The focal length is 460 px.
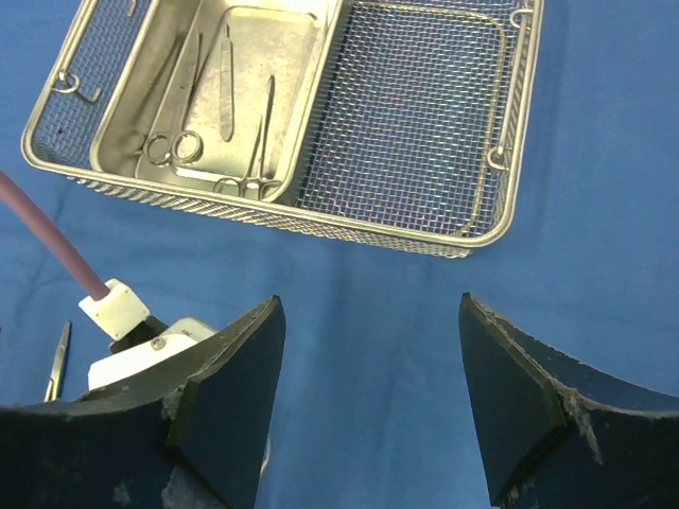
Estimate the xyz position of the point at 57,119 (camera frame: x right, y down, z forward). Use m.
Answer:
(-0.210, -0.101, 0.359)

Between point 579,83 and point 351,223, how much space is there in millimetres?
234

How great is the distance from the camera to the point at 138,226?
0.389 metres

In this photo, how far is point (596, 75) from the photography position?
35.8 cm

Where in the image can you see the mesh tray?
(351, 228)

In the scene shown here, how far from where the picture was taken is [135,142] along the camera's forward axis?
1.309ft

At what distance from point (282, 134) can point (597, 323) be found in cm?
28.2

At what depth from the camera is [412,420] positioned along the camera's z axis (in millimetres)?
309

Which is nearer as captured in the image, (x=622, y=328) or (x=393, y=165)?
(x=622, y=328)

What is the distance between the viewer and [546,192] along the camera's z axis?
1.109ft

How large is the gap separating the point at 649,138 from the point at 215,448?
385mm

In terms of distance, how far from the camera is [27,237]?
40.4cm

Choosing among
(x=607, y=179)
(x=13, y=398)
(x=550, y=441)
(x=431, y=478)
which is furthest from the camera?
(x=13, y=398)

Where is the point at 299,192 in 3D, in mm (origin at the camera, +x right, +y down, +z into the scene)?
(-30, -49, 369)

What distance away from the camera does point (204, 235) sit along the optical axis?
0.376 metres

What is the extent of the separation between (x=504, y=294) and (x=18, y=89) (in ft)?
1.561

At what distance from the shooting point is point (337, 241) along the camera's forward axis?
13.94 inches

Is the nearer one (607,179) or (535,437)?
(535,437)
